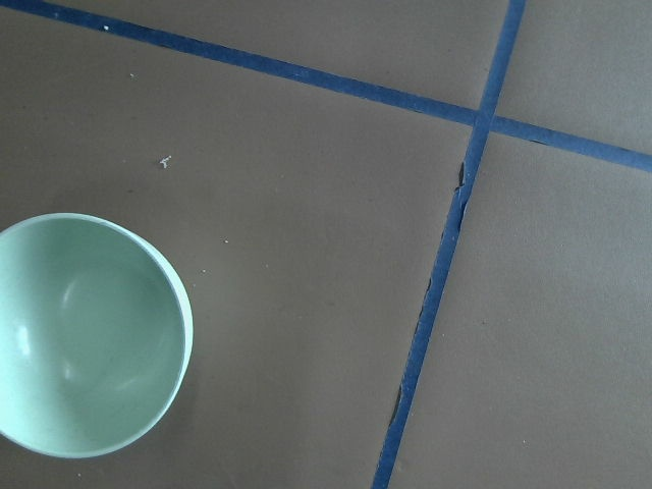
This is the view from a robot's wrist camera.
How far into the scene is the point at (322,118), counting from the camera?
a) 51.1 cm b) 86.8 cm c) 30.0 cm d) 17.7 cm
c)
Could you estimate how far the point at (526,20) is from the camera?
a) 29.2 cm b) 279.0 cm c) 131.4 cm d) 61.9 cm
a)
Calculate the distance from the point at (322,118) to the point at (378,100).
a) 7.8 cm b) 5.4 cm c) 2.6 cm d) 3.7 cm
d)
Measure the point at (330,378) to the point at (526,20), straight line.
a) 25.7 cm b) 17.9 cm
a)
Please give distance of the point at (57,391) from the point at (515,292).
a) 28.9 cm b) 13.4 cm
a)
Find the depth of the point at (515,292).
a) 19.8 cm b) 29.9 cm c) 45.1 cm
b)
